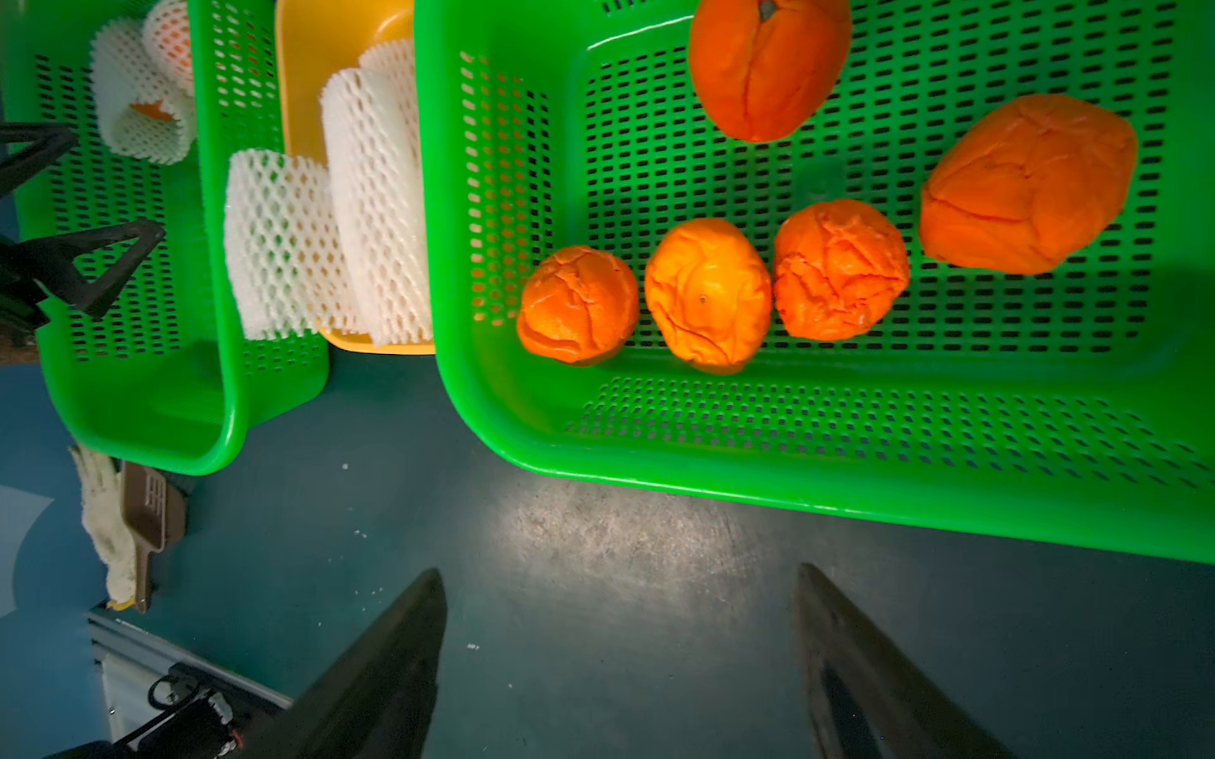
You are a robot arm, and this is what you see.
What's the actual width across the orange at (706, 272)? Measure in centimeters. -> 5.7 cm
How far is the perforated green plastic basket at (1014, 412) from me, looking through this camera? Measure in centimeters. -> 18.7 cm
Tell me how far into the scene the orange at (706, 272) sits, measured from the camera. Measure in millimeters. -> 208 mm
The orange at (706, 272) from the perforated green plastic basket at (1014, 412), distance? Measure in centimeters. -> 14.6 cm
